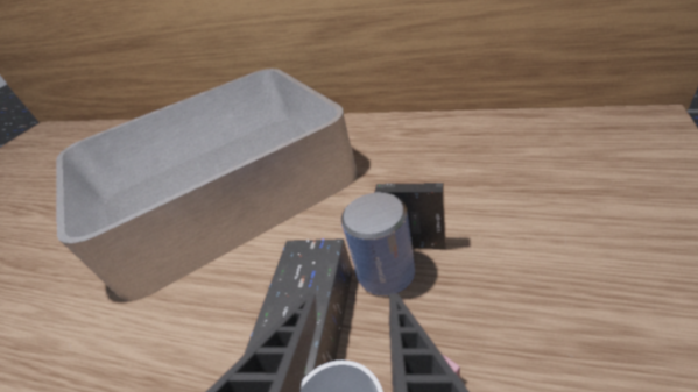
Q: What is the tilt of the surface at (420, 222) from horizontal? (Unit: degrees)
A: 90
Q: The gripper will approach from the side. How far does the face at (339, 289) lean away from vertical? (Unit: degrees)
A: 0
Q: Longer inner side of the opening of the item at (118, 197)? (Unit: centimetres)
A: 39.4
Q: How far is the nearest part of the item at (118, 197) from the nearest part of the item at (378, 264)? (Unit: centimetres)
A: 15.5
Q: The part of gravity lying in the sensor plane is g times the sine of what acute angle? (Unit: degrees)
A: 52
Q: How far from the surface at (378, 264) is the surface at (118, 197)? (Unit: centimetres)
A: 57.7
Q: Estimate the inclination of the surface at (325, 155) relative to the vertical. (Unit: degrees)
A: 0
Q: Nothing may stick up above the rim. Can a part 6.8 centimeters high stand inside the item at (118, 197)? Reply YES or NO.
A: YES
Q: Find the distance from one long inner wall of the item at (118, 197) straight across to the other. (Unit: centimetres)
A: 30.3
